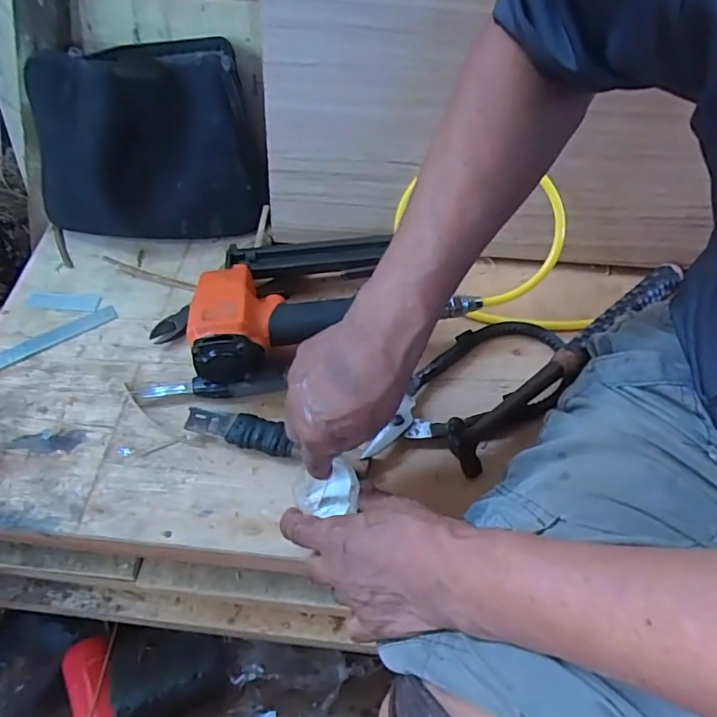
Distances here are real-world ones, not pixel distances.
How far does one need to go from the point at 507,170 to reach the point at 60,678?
76.3cm

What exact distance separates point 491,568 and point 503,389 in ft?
0.789

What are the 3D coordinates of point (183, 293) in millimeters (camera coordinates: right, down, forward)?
(-184, -68, 563)

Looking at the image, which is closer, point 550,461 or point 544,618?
point 544,618

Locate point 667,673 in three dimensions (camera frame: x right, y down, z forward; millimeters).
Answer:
(125, 127, 217)

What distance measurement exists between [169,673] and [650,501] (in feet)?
1.812

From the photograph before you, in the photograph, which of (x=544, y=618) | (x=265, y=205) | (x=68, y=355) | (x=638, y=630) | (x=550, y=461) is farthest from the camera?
(x=265, y=205)

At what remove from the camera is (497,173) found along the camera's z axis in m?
0.315

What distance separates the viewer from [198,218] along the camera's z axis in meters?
0.571

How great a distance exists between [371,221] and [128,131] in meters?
0.255

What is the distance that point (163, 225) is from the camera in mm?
568

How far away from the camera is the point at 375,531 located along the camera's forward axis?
329 millimetres

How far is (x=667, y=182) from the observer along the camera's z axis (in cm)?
51.4

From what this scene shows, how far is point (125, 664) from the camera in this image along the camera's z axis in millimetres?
617

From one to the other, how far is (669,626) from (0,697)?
70.9cm

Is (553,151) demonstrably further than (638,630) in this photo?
Yes

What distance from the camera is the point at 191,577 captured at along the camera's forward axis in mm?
471

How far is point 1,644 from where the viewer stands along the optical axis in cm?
63.7

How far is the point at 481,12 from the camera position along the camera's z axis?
1.528 feet

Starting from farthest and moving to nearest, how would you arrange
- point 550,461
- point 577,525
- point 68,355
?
point 68,355, point 550,461, point 577,525

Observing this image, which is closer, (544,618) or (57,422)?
(544,618)

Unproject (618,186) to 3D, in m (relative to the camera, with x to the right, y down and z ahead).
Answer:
(0.251, -0.166, 0.517)

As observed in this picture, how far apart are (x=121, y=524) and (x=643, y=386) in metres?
0.402
